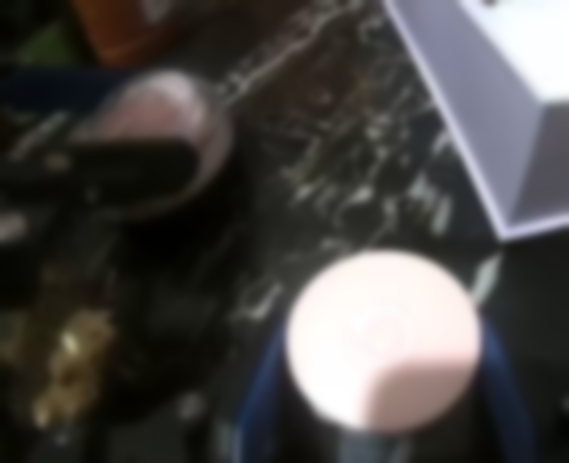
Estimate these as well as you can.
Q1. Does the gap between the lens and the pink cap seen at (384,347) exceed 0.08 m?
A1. yes

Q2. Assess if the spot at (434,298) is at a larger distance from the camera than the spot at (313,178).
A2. no

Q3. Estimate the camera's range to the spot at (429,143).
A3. 0.167 m

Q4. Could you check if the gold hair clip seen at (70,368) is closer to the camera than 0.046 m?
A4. no

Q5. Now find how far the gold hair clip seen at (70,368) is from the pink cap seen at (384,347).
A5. 0.082 m

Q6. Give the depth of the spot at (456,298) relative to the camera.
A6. 0.107 m

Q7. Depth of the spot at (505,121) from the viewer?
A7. 0.113 m

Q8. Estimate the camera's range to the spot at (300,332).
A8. 0.112 m

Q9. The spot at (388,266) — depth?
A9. 0.117 m

